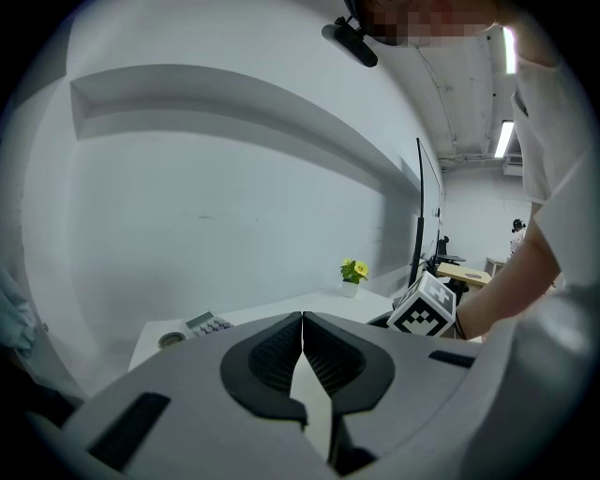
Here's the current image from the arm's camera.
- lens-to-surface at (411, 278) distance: 0.81 m
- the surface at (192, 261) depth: 0.41 m
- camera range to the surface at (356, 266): 0.51 m
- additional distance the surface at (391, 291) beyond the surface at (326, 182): 0.66 m
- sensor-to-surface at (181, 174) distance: 0.36 m
